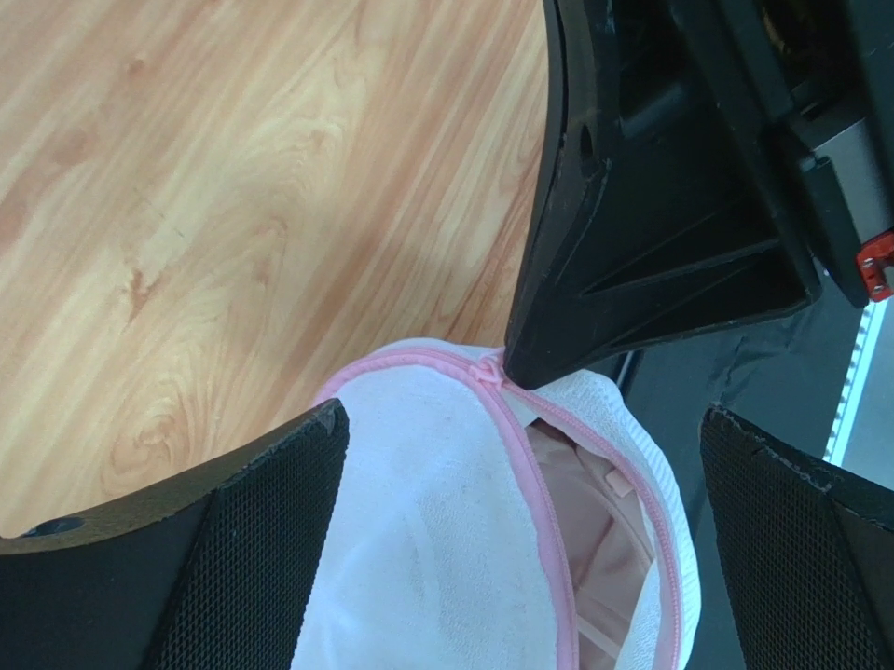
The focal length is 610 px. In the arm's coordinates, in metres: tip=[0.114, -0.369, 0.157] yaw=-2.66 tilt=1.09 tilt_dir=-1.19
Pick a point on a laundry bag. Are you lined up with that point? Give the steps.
Laundry bag: pixel (510, 551)
Going straight down, the gripper lands at: (512, 421)
Error right in the image ≈ 0.001 m
Error up in the image ≈ -0.033 m
Image right, in the arm's axes = (cos(yaw), sin(yaw)) = (cos(-2.66), sin(-2.66)) = (-0.886, -0.463)
Image up, in the arm's axes = (-sin(yaw), cos(yaw)) = (0.463, -0.886)
Move = error right × image right + error up × image up = 0.001 × (-0.886, -0.463) + (-0.033) × (0.463, -0.886) = (-0.016, 0.029) m
New position = tip + move = (0.114, -0.369) + (-0.016, 0.029) = (0.098, -0.340) m
Distance to move = √((-0.016)² + 0.029²) = 0.033 m
Lined up (within 0.02 m)? 0.033 ≥ 0.02, so no
